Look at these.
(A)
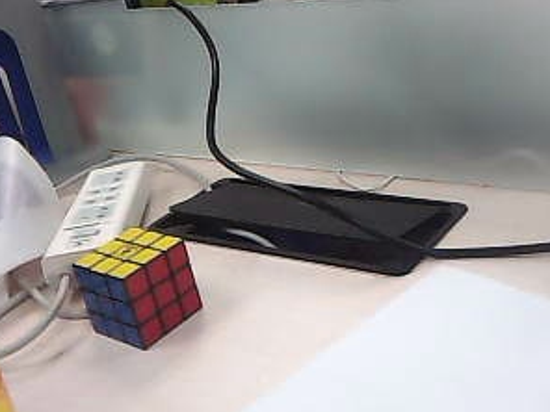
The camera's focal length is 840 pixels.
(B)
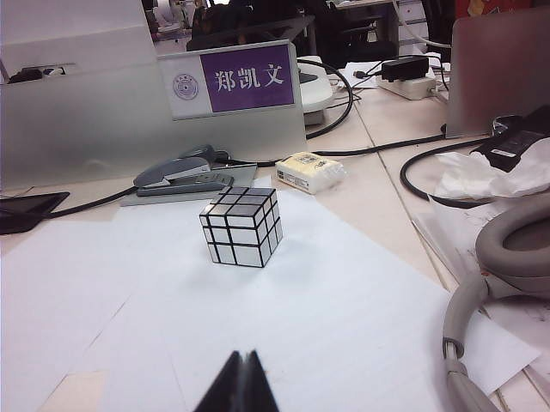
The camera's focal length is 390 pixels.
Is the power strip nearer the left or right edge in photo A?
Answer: Left.
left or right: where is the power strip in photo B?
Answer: Right.
